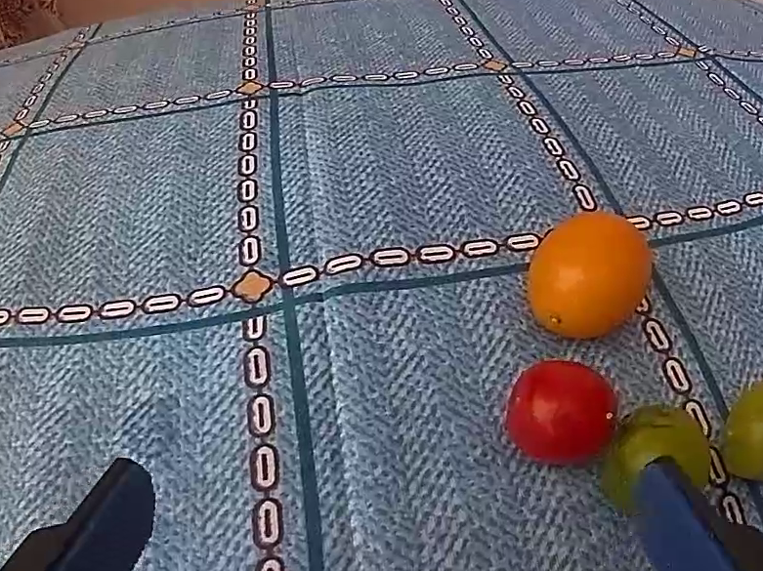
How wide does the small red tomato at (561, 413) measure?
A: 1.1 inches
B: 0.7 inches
A
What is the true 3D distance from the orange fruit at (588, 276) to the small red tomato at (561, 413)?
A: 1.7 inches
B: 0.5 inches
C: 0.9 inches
A
